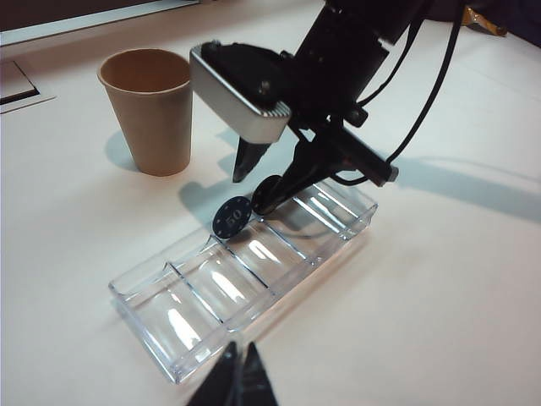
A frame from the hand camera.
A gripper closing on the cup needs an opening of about six centimetres.
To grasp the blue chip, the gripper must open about four centimetres.
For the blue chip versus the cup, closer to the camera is the blue chip.
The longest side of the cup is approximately eleven centimetres.
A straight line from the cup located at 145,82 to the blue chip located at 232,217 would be fifteen centimetres long.
